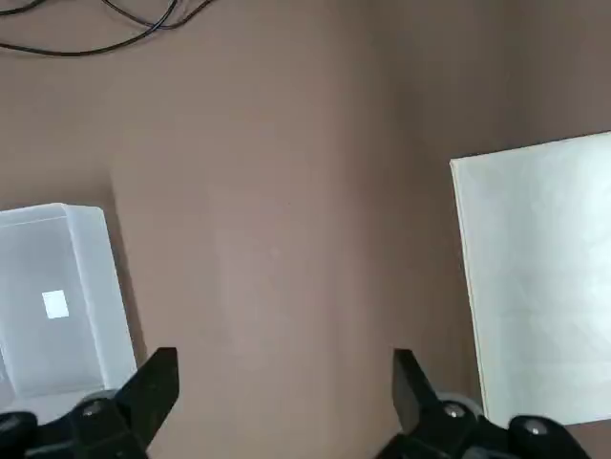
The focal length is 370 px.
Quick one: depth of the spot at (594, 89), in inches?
22.1 in
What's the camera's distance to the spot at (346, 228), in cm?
59.4 cm
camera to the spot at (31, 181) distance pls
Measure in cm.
59.7 cm
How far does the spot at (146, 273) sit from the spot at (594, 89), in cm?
76.1 cm
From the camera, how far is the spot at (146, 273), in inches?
24.0 in
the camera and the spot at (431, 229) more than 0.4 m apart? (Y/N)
Y
